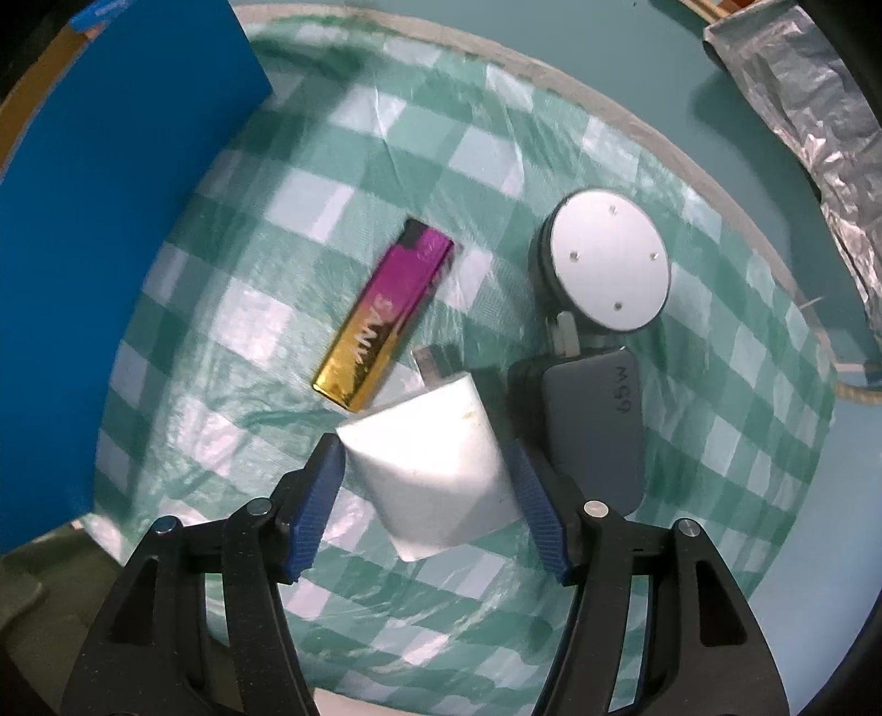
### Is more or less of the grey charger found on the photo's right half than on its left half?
more

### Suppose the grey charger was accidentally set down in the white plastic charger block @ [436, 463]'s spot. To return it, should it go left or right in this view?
right

